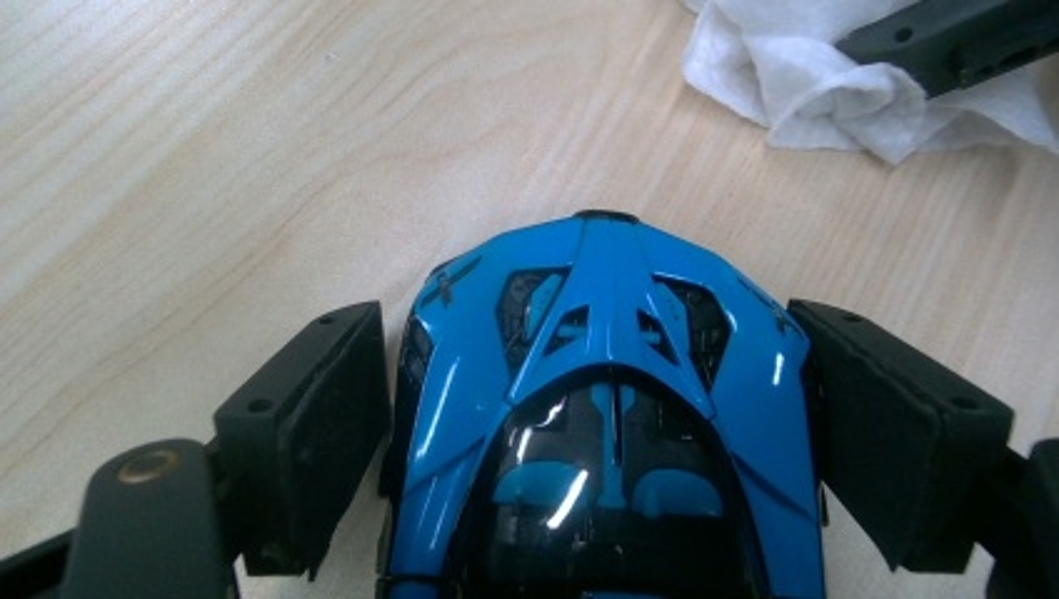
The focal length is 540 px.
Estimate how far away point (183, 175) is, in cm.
11.4
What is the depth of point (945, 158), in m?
0.130
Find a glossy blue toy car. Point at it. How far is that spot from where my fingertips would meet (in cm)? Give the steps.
Where the fingertips would meet: at (576, 335), depth ~ 11.4 cm
Glossy blue toy car: at (598, 467), depth ~ 6.9 cm
Forward = object depth - fingertip depth = 6.9 - 11.4 = -4.5 cm
Right of the fingertips ~ -0.1 cm
Down from the fingertips ~ 1.4 cm
Distance = sqrt(forward**2 + right**2 + down**2) = sqrt((-4.5)**2 + (-0.1)**2 + 1.4**2) = 4.7 cm
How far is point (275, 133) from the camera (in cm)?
11.8
